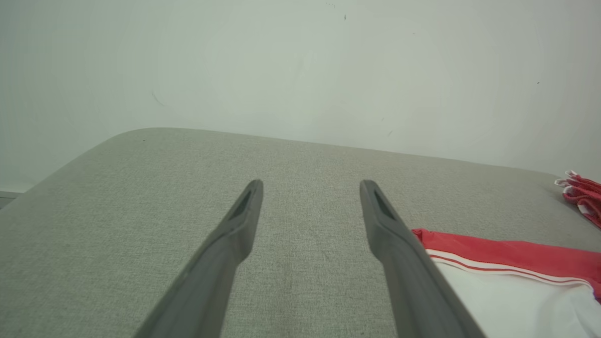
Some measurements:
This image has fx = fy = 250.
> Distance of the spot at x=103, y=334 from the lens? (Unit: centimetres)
Around 16.6 cm.
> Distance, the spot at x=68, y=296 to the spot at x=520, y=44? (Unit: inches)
Around 35.2 in.
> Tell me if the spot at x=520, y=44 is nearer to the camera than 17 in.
No.
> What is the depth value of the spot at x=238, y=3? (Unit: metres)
Around 0.473 m.
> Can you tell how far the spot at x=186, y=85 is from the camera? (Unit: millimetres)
Around 542 mm.
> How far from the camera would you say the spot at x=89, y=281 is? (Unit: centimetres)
Around 19.4 cm.
